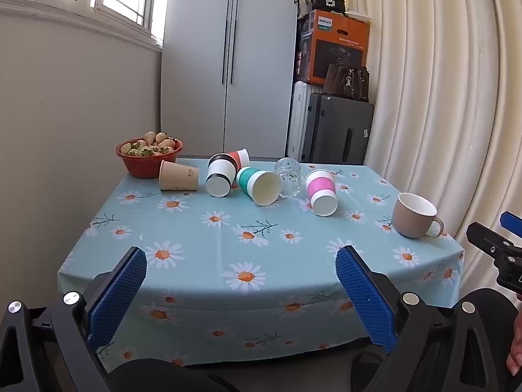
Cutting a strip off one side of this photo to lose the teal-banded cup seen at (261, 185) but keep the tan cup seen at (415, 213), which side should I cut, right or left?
Left
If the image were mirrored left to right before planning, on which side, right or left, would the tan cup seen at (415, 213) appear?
Left
